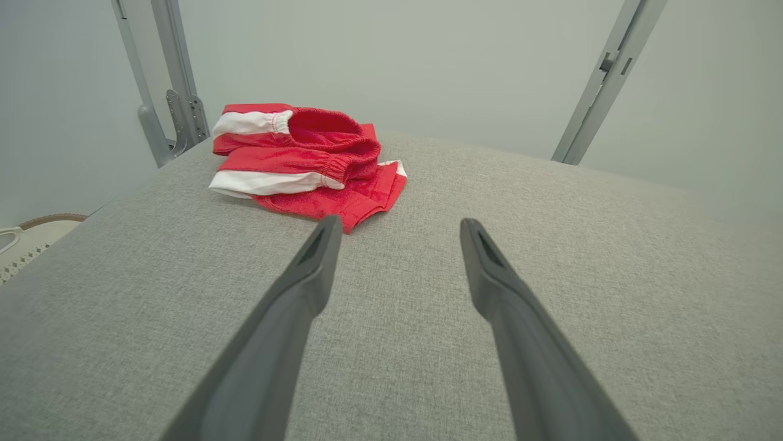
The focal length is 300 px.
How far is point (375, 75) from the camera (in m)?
0.686
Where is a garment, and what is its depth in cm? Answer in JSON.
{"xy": [300, 164], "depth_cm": 24.7}
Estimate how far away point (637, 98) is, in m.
0.634
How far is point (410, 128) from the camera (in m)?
0.742
